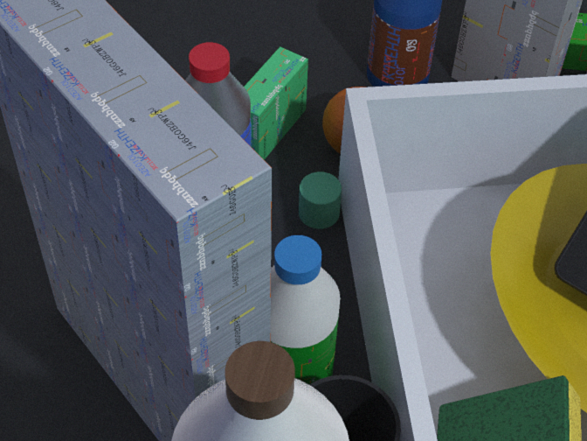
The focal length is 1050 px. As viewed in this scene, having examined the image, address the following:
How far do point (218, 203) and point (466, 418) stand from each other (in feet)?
0.99

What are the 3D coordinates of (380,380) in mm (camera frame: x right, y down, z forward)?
(63, 115, 760)

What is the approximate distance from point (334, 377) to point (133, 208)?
0.744ft

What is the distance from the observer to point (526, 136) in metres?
0.87

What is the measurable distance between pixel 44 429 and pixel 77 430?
0.079 ft

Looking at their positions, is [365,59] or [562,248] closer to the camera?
[562,248]

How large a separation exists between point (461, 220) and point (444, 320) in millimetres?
104

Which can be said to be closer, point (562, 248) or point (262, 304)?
point (262, 304)

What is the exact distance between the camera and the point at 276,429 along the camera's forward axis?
1.524 feet

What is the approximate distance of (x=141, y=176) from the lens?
50.3 cm

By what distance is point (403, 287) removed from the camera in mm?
712

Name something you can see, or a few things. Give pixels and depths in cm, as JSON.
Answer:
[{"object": "box", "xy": [276, 99], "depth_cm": 90.0}, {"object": "cylinder", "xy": [320, 199], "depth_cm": 86.7}]

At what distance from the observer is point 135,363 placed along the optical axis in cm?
70.4

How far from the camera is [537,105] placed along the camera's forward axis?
845mm

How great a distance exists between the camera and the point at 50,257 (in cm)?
76.1

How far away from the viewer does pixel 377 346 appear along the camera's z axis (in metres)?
0.76

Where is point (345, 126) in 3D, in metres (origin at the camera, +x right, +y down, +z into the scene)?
(0.042, -0.075, 0.846)

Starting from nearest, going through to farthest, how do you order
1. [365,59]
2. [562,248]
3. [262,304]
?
[262,304] < [562,248] < [365,59]
